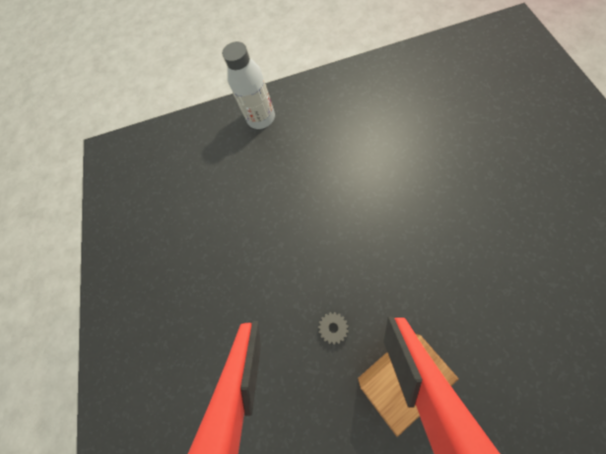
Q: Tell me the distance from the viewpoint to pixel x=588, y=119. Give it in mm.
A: Around 350 millimeters.
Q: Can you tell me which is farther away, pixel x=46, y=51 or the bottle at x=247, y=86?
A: Pixel x=46, y=51.
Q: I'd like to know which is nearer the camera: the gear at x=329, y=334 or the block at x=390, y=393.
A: The block.
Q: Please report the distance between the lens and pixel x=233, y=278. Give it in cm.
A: Around 34.6 centimeters.
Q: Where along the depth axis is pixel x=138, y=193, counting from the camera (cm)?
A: Around 40.7 centimeters.
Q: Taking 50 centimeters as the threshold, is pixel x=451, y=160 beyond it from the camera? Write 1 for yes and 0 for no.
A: 0
